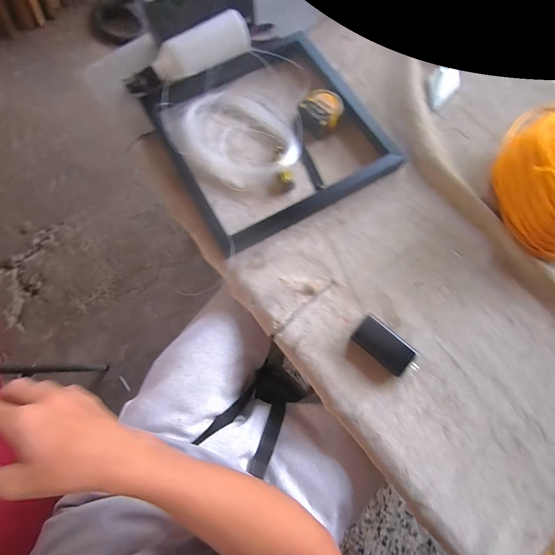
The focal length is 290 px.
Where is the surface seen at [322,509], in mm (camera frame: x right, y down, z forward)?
(59, 308, 383)

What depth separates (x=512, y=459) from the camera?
37.1 centimetres

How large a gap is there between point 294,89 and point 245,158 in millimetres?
166

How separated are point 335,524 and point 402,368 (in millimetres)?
222

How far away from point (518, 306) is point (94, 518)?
1.979ft

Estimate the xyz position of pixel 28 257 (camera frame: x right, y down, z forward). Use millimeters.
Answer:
(-1140, -93, 1321)

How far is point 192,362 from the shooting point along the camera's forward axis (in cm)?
41.7

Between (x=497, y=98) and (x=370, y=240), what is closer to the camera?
(x=370, y=240)

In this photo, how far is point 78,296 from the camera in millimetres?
1253

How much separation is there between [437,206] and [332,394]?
1.104 feet

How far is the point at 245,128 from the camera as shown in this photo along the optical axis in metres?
0.52

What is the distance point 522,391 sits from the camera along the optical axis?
15.60 inches

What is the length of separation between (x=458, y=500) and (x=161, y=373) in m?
0.42

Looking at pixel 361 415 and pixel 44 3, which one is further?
pixel 44 3

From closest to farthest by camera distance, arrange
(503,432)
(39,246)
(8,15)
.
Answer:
(503,432), (39,246), (8,15)

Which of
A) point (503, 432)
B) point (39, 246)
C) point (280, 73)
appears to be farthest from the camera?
point (39, 246)

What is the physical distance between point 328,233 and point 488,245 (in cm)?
24.8

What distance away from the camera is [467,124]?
0.52 m

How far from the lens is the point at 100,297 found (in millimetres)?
1229

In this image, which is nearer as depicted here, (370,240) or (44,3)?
(370,240)

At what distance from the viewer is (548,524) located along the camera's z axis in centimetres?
34.7

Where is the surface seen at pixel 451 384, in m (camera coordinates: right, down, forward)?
(0.240, 0.148, 0.398)

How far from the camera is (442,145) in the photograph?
0.50 m
